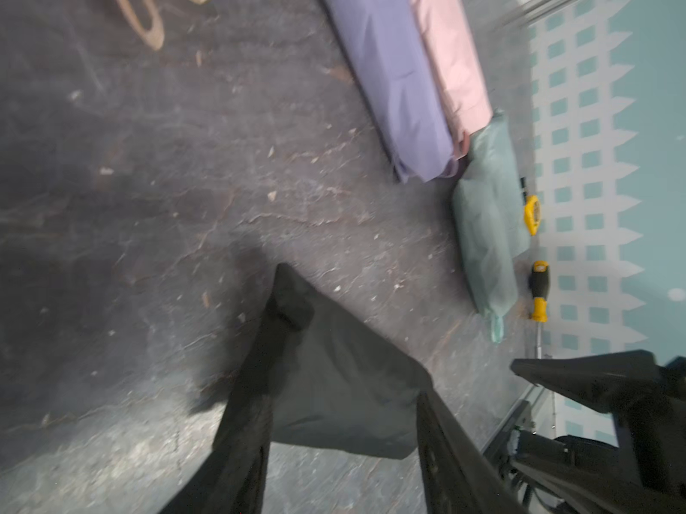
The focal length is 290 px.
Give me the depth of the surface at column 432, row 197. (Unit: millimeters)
approximately 303mm

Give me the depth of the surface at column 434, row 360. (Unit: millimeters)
approximately 298mm

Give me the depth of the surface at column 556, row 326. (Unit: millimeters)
approximately 652mm

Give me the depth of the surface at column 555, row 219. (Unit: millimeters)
approximately 645mm

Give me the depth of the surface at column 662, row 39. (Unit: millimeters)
approximately 516mm

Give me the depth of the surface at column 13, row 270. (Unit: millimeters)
approximately 99mm

